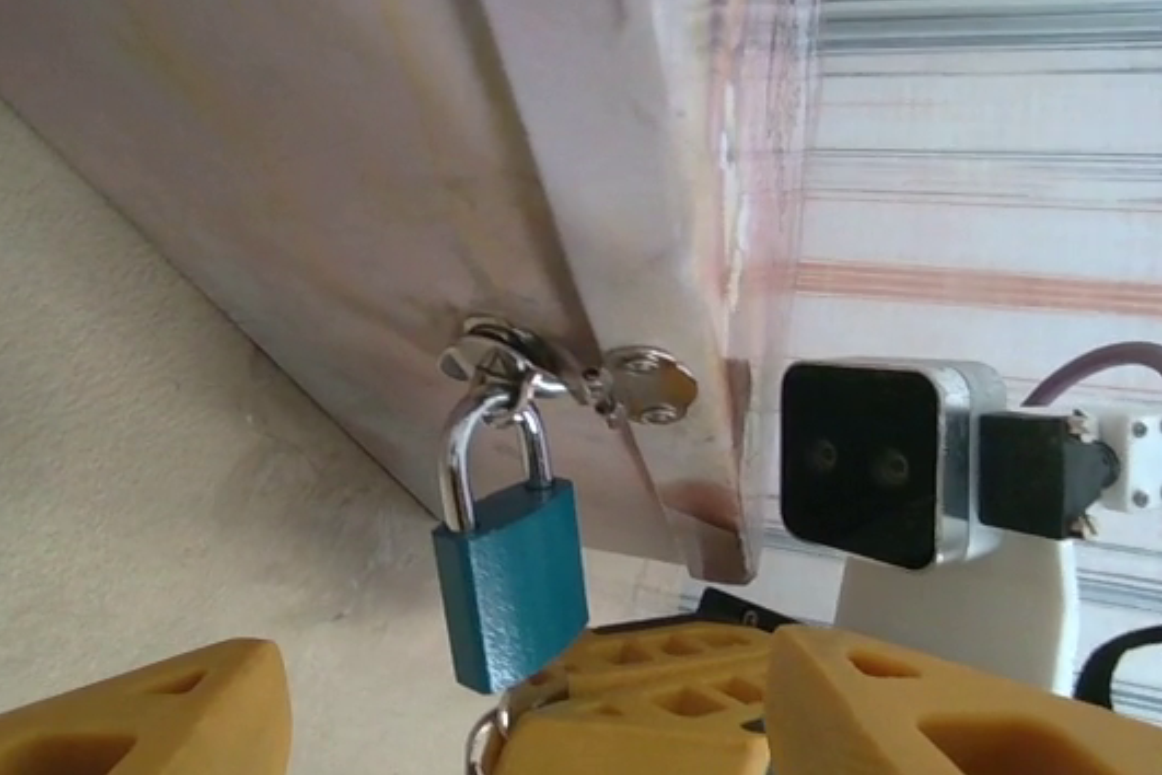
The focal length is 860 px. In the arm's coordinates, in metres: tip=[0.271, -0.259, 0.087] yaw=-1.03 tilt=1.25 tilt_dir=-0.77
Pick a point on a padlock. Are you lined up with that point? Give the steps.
Padlock: pixel (513, 594)
Where the gripper would land, going straight down: (31, 568)
Offset right in the picture: about 0.026 m
Offset up in the picture: about -0.005 m
Picture right, in the arm's axes = (cos(yaw), sin(yaw)) = (cos(-1.03), sin(-1.03)) = (0.515, -0.857)
Picture up, in the arm's axes = (-sin(yaw), cos(yaw)) = (0.857, 0.515)
Move = offset right * picture right + offset up * picture up = 0.026 * (0.515, -0.857) + (-0.005) * (0.857, 0.515) = (0.009, -0.025) m
New position = tip + move = (0.271, -0.259) + (0.009, -0.025) = (0.280, -0.284) m
Length of the move = sqrt(0.009^2 + (-0.025)^2) = 0.027 m
Lined up (within 0.02 m)? 0.027 >= 0.02, so no
